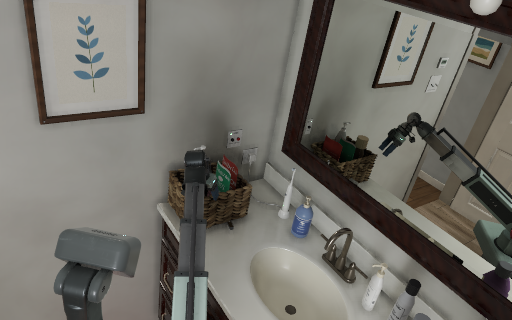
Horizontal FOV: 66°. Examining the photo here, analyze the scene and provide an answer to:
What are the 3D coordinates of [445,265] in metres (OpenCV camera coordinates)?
(0.624, 0.347, 1.298)

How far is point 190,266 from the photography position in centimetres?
108.5

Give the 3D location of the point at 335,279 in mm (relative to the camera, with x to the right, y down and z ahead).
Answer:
(315, 473, 1562)

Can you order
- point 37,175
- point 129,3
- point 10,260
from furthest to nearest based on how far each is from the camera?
point 10,260 > point 37,175 > point 129,3

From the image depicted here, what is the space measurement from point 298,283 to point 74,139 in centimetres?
105.0

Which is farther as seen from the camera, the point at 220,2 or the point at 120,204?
the point at 120,204

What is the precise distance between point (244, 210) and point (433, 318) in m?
0.846

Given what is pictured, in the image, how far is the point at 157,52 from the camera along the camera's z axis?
145.2 centimetres

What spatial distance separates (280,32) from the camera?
5.625 ft

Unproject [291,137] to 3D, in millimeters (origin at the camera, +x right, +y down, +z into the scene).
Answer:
(166, -105, 1845)

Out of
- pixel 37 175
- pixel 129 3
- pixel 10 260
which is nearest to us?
pixel 129 3

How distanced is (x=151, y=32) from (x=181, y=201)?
68.4 cm

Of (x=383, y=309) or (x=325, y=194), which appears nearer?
(x=383, y=309)

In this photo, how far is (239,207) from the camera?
5.761ft

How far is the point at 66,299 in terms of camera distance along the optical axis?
612mm

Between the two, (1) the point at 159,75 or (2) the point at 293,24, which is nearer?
(1) the point at 159,75

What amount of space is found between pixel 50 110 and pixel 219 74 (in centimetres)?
65.6

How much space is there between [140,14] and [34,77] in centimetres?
39.5

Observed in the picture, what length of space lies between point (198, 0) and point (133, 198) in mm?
868

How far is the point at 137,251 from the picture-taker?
0.688 meters

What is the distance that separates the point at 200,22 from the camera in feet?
4.876

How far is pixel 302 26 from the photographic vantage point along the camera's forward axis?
1698mm

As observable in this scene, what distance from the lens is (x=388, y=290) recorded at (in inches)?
59.89
